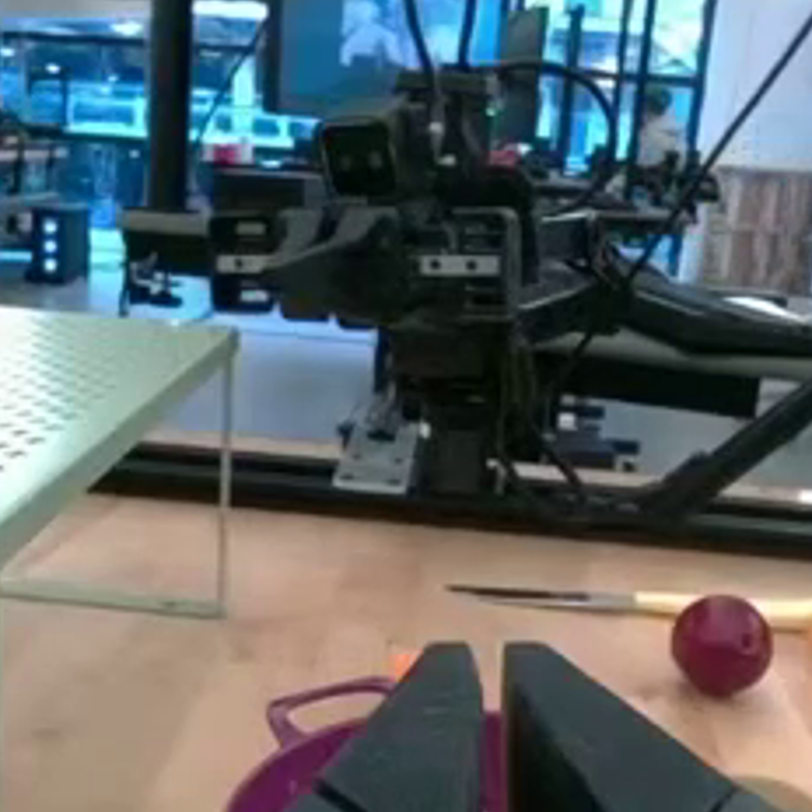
[request] Right or left: which way would the dark red ball need to move to be horizontally centred in the frame? Format: JSON
[reply] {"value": "left"}
[request] Does the dark red ball measure wider than 0.067 m? Format: JSON
[reply] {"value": false}
